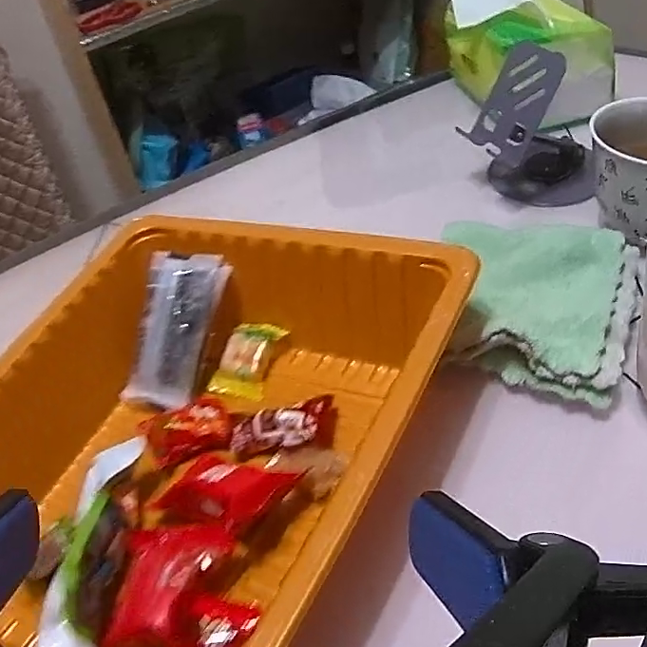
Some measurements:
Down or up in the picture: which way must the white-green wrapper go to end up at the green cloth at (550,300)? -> up
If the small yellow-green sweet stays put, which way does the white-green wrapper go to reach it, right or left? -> right
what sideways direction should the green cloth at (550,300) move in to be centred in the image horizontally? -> left
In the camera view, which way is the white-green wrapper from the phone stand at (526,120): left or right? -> left
